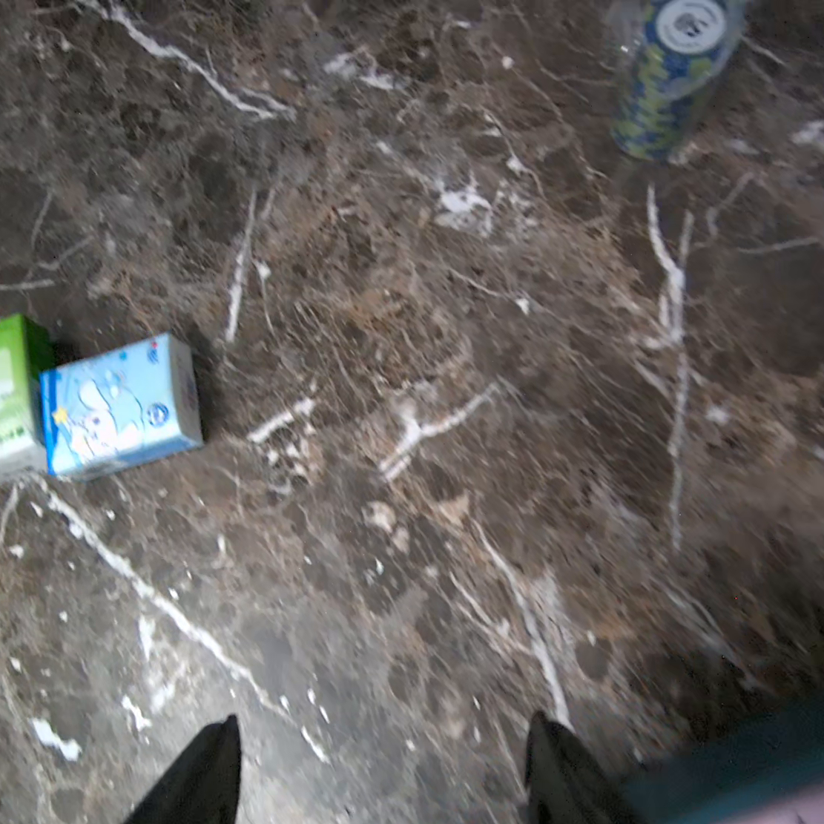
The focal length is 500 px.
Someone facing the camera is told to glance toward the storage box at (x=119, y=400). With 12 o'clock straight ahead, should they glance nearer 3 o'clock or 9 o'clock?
3 o'clock

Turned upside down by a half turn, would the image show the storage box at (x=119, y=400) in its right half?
Yes

